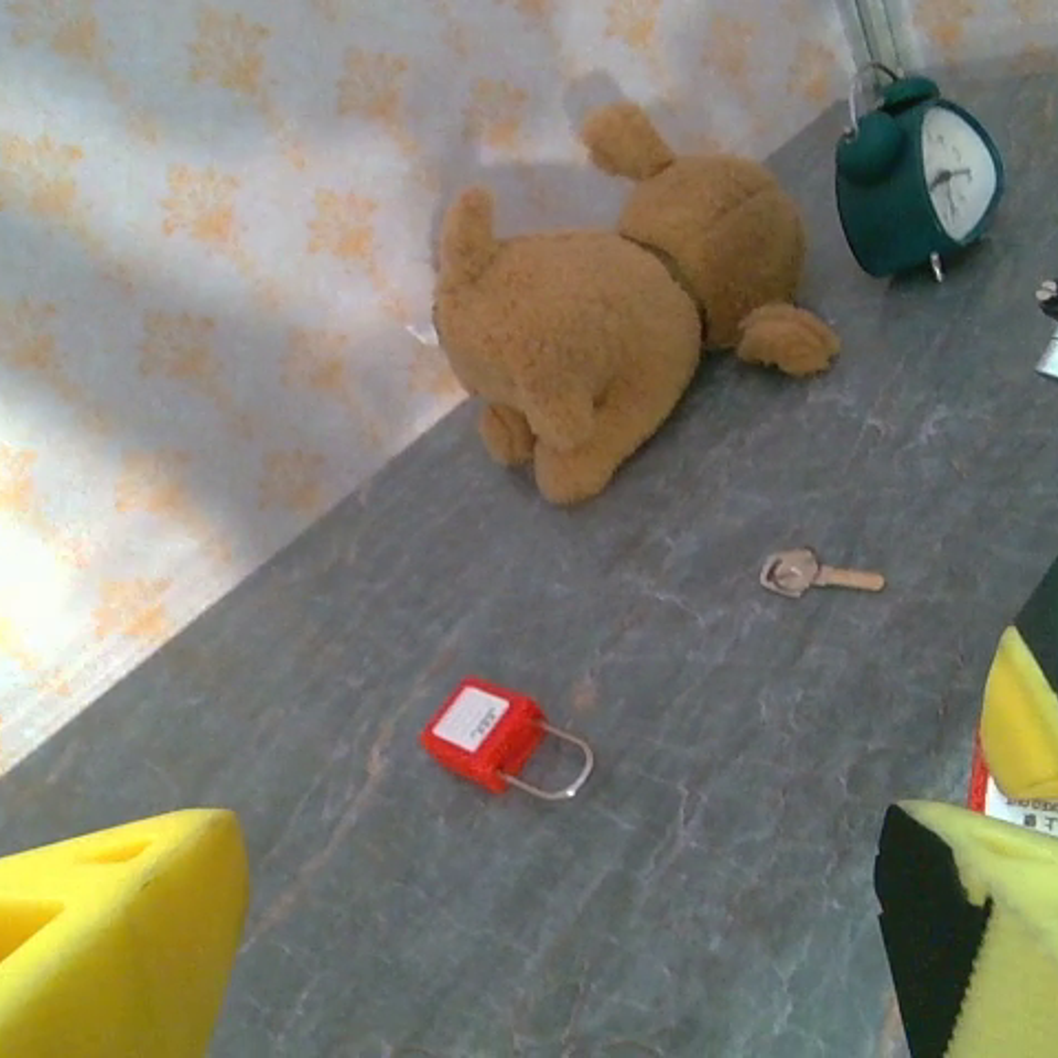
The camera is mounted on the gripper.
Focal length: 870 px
Operator: Suppose the loose padlock is pushed on its right side, camera view. Does it slide toward the key located at x=818, y=576?
Robot: no
Operator: If you rotated the image a half turn, which side of the key located at x=818, y=576 would the loose padlock be on, left or right?
Robot: right
Operator: To make the alarm clock bump the teddy bear by a sideways shove, should the shove go leftward or rightward, as the camera sees it?
Robot: leftward
